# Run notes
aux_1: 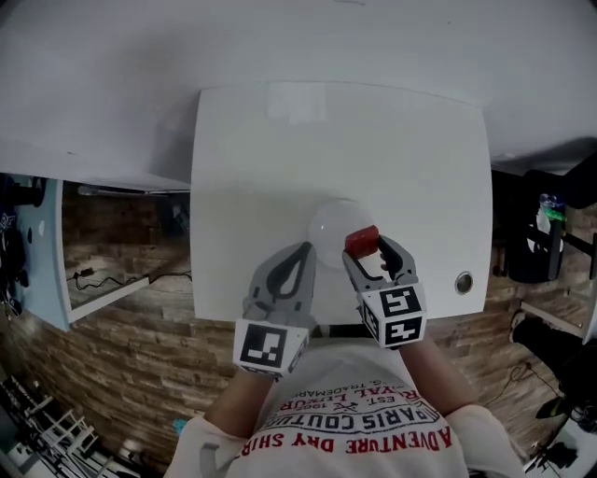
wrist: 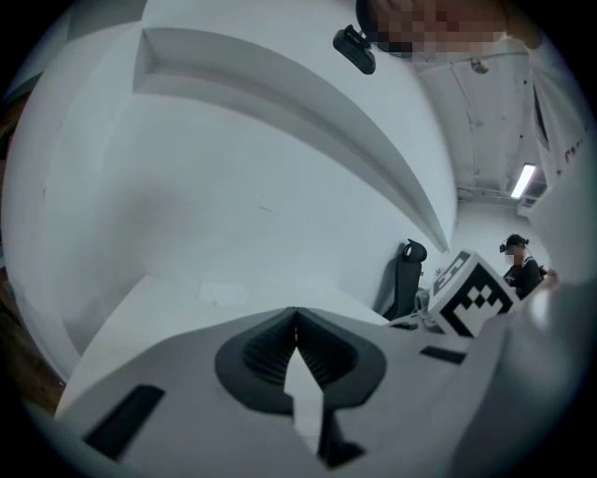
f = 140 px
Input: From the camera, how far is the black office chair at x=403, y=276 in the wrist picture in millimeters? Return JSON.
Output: {"result_mm": 919}
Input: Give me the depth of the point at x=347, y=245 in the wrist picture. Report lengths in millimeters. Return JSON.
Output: {"result_mm": 673}
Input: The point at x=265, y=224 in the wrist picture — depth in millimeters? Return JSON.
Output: {"result_mm": 457}
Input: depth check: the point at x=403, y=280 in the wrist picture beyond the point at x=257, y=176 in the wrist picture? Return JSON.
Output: {"result": true}
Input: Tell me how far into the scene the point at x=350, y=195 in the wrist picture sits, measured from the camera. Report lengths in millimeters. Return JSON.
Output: {"result_mm": 619}
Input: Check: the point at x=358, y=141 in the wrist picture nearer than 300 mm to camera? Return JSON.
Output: {"result": false}
